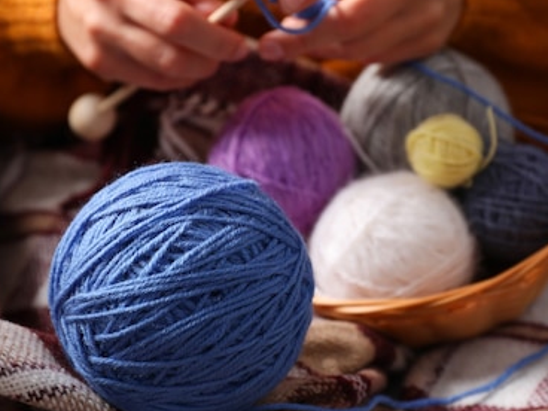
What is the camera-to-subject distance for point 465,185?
31.8 inches

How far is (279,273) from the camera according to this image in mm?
599

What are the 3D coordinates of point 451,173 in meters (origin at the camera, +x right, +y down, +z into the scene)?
(0.13, -0.02, 0.78)

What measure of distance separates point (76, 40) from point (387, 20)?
0.77ft

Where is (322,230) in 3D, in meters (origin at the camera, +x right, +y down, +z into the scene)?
(0.04, 0.02, 0.79)

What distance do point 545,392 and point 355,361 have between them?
13 cm

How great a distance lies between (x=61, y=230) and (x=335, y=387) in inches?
11.3

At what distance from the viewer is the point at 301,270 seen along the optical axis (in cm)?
62

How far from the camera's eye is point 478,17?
840 mm

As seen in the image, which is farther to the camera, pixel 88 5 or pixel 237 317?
pixel 88 5

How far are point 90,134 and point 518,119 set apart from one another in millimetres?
346

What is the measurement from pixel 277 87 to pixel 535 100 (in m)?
0.24

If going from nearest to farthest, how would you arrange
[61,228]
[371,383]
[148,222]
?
[148,222] < [371,383] < [61,228]

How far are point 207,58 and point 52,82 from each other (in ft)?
0.63

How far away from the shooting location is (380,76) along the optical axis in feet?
2.74

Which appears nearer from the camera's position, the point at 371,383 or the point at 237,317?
the point at 237,317

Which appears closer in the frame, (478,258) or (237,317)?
(237,317)

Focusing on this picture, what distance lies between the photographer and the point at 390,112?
82 centimetres

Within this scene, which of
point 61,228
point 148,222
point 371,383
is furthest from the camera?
point 61,228

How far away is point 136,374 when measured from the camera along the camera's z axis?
1.93 feet

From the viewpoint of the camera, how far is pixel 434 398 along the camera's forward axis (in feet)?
2.42

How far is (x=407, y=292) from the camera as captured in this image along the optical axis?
0.75 metres

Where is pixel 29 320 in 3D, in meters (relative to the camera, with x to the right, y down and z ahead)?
(-0.18, 0.08, 0.79)
